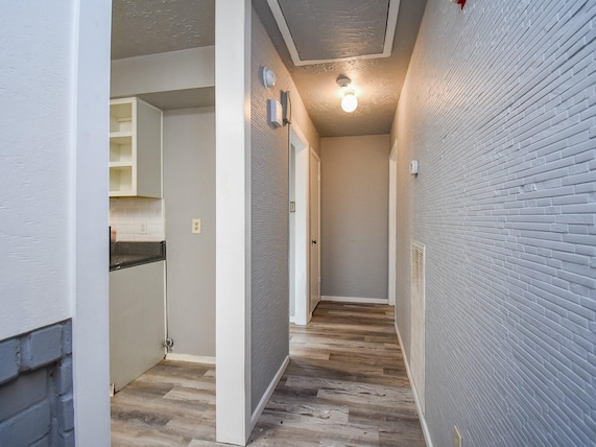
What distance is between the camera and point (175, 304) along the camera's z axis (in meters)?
2.41

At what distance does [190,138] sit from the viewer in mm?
2372

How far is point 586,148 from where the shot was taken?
0.41 meters

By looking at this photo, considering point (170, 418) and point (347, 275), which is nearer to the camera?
point (170, 418)

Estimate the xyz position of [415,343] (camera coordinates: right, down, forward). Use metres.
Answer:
(0.79, 0.80, 1.83)

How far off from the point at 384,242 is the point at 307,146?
1783mm

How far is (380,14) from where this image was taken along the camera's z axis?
155 cm

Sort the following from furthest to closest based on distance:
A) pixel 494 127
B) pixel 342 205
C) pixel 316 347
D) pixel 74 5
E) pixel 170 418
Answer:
pixel 342 205 → pixel 316 347 → pixel 170 418 → pixel 494 127 → pixel 74 5

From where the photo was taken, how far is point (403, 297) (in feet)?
7.94

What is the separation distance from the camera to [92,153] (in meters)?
0.53

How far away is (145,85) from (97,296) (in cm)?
207

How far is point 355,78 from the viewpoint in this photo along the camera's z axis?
7.66 ft

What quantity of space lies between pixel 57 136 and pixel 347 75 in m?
2.26

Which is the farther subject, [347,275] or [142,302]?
[347,275]

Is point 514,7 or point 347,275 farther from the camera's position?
point 347,275

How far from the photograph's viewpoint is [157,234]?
96.0 inches

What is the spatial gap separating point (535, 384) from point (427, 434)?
1.24m

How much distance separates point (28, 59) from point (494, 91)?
38.1 inches

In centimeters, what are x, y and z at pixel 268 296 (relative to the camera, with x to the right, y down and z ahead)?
(-19, 49, 186)

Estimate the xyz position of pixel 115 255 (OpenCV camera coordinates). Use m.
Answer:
(-1.55, 0.27, 2.42)

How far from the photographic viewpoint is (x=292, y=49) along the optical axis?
1.92 meters

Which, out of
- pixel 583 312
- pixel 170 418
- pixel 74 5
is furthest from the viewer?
pixel 170 418

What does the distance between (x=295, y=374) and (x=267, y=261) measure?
3.32 ft
